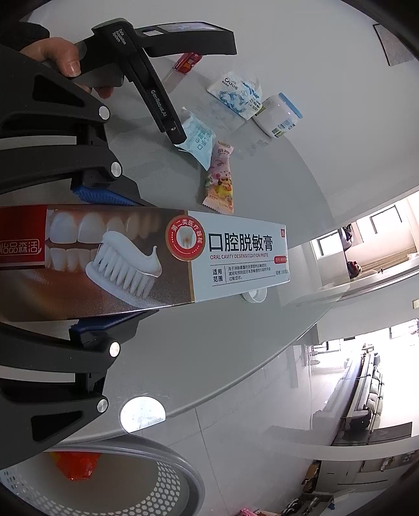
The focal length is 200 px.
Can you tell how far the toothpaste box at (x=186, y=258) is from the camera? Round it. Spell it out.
eleven centimetres
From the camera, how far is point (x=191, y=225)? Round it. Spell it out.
eleven centimetres
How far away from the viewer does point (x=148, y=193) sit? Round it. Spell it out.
nineteen centimetres
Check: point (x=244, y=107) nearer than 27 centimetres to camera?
no
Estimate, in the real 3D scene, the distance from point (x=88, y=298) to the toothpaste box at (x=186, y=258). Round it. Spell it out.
five centimetres
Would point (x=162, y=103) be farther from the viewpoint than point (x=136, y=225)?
yes
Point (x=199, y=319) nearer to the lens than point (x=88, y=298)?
no
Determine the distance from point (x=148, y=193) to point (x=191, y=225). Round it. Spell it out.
ten centimetres
